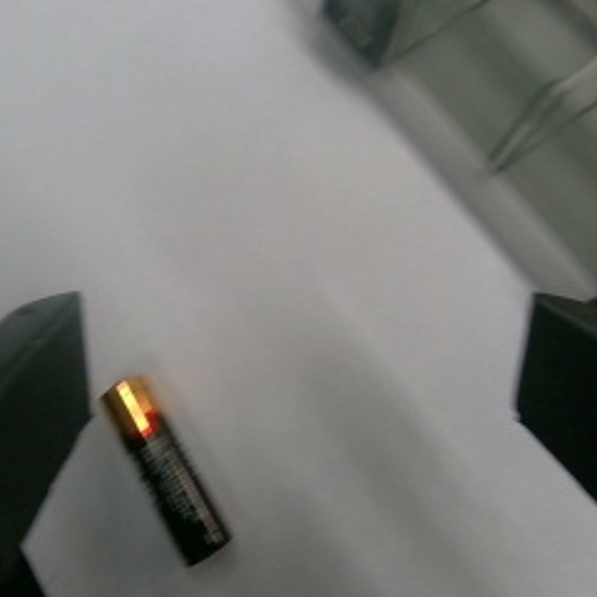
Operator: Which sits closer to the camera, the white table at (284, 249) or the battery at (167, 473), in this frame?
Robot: battery
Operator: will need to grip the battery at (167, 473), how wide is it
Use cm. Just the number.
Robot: 1.2
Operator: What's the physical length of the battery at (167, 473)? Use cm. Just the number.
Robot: 5.0
